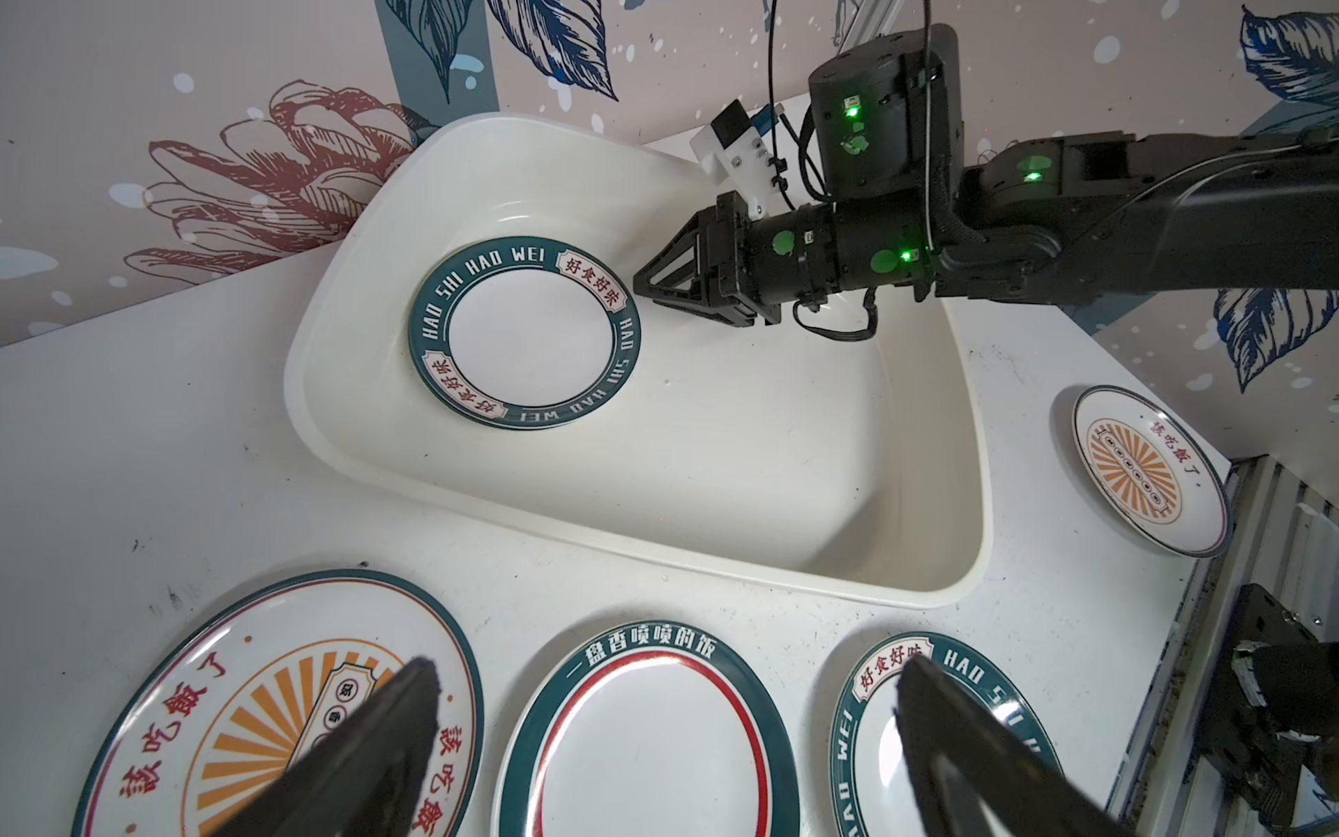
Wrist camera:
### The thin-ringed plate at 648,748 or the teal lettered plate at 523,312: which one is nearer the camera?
thin-ringed plate

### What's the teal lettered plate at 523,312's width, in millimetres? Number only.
181

